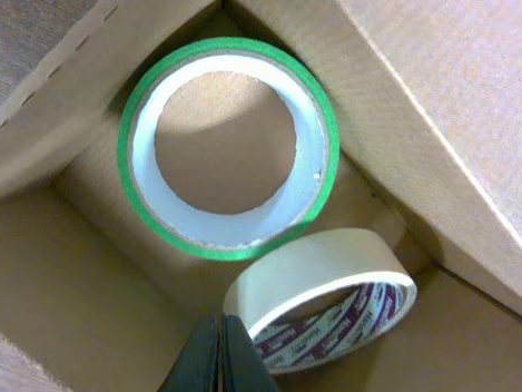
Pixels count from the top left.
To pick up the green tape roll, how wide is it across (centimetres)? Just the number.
9.8

